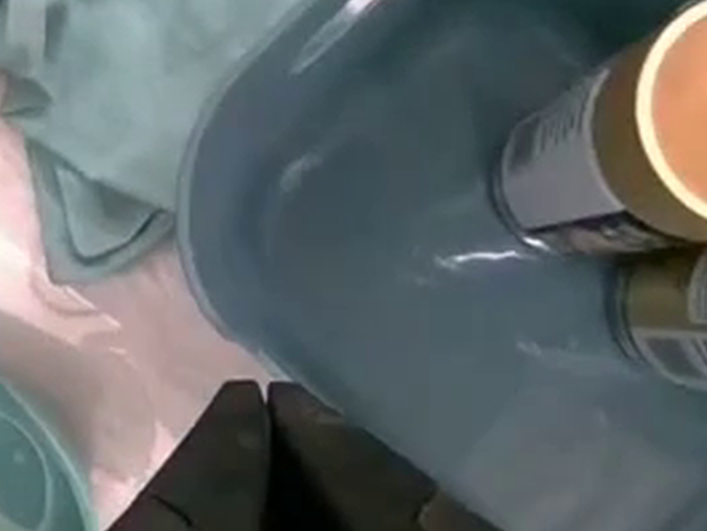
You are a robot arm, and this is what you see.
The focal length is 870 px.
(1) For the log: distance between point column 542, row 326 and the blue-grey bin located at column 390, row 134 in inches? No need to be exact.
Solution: 4 inches.
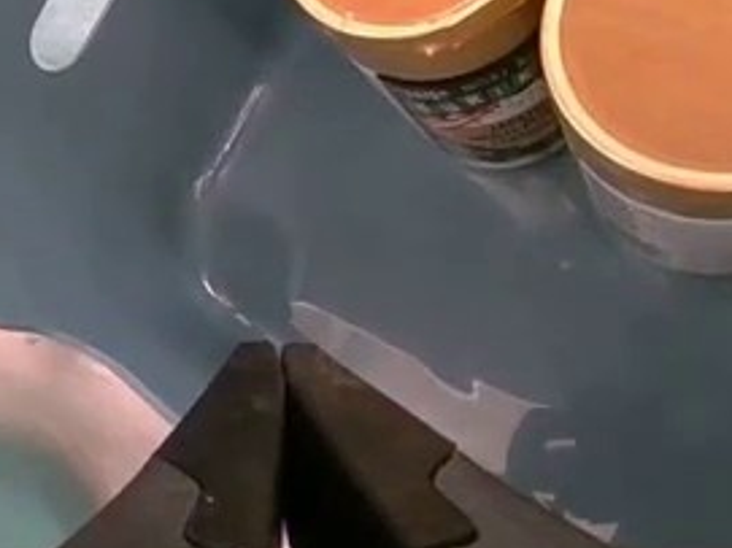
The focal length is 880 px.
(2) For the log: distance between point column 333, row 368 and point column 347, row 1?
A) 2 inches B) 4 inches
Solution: B
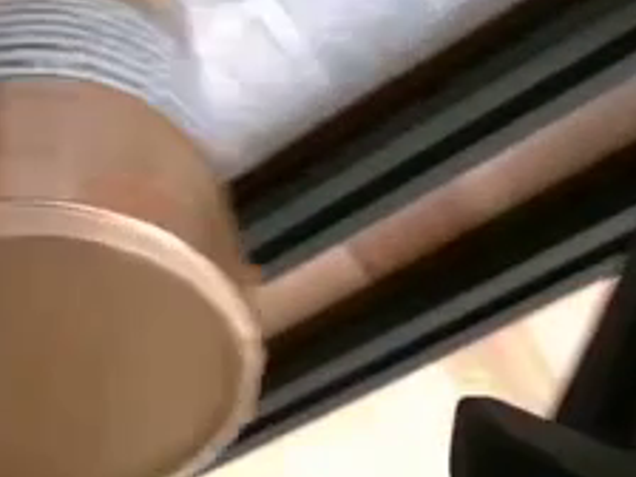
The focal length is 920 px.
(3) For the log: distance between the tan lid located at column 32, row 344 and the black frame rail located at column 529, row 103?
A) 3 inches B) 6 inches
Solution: B
